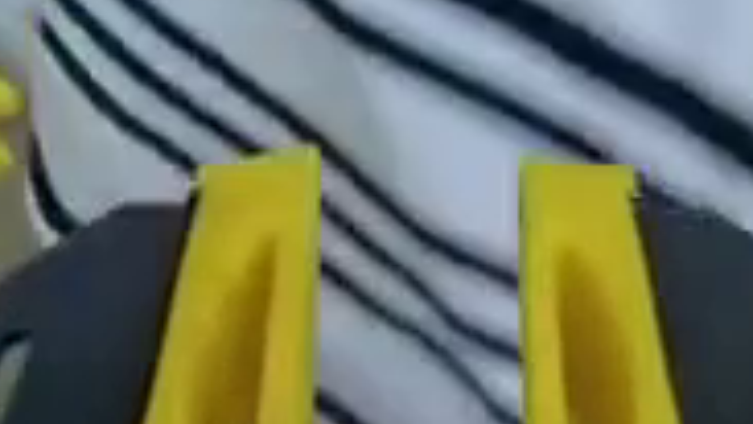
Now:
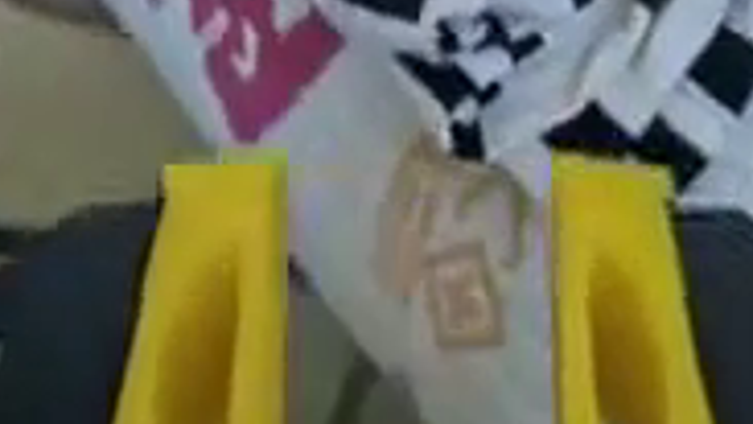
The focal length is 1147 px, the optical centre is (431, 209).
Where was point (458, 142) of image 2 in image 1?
hidden
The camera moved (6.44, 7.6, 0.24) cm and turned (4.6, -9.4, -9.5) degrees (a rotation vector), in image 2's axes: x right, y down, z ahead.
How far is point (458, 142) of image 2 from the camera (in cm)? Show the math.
In image 1: hidden, so can't triangulate
Depth: about 26.2 cm
